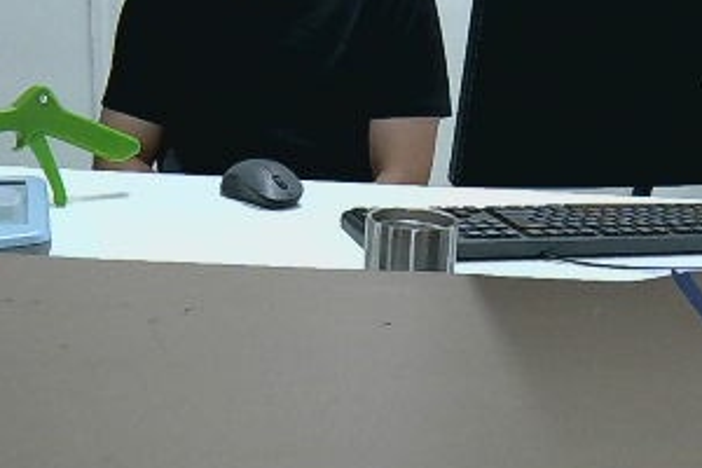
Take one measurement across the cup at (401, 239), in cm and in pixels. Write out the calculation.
Actual size ~ 5.6 cm
Opposite edges: (363, 239), (455, 239)
Size in pixels = 455 - 363 = 92 px
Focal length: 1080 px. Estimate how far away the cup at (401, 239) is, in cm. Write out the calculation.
Distance from the camera = focal length * actual size / size in pixels = 1080 * 5.6 / 92 = 65.7 cm
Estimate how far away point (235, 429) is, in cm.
42.2
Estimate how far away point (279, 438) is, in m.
0.416
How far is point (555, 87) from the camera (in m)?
0.673
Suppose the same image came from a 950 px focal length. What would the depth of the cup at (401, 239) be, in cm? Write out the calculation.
Distance from the camera = focal length * actual size / size in pixels = 950 * 5.6 / 92 = 57.8 cm
